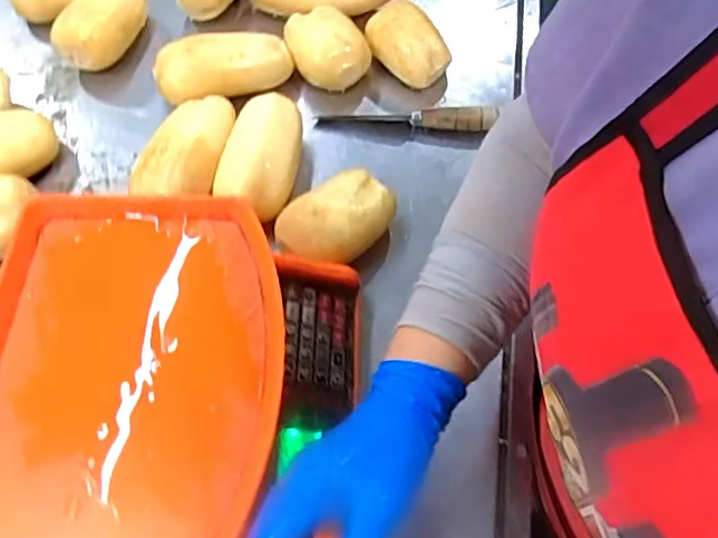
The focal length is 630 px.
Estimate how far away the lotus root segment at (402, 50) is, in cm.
73.0
